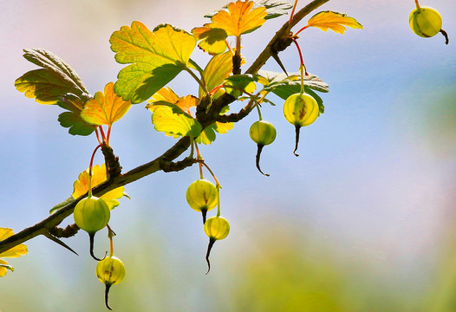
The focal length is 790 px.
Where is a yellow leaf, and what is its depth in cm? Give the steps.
Pixel: (333, 22)
Edges: (309, 20), (361, 25)
Size in pixels = √((361 − 309)² + (25 − 20)²) = 52 px
True size ≈ 1.7 cm
Distance from the camera = focal length × true size / size in pixels = 790 × 1.7 / 52 = 25.8 cm
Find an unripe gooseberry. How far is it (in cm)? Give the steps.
Pixel: (300, 112)
Edges: (295, 154), (302, 93)
Size in pixels = √((302 − 295)² + (154 − 93)²) = 61 px
True size ≈ 1.9 cm
Distance from the camera = focal length × true size / size in pixels = 790 × 1.9 / 61 = 24.6 cm
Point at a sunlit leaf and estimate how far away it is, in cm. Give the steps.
Pixel: (149, 58)
Edges: (114, 87), (183, 30)
Size in pixels = √((183 − 114)² + (87 − 30)²) = 89 px
True size ≈ 2.8 cm
Distance from the camera = focal length × true size / size in pixels = 790 × 2.8 / 89 = 24.9 cm
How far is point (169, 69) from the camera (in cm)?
25.1
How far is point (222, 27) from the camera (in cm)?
25.6
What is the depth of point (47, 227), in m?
0.26
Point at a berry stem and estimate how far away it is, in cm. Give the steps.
Pixel: (90, 170)
Edges: (87, 197), (100, 143)
Size in pixels = √((100 − 87)² + (197 − 143)²) = 56 px
True size ≈ 1.7 cm
Distance from the camera = focal length × true size / size in pixels = 790 × 1.7 / 56 = 24.0 cm
